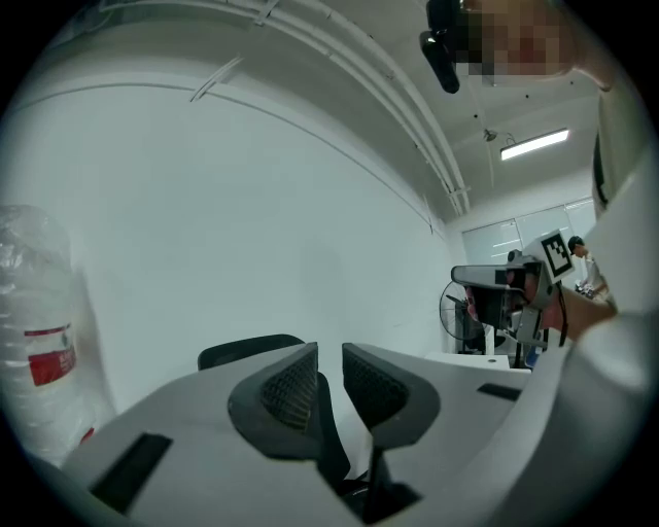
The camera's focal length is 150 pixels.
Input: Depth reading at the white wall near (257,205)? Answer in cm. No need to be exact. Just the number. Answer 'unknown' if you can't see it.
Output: 53
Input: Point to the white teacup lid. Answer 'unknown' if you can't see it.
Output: unknown
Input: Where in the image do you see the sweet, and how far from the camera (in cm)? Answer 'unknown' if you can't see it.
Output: unknown
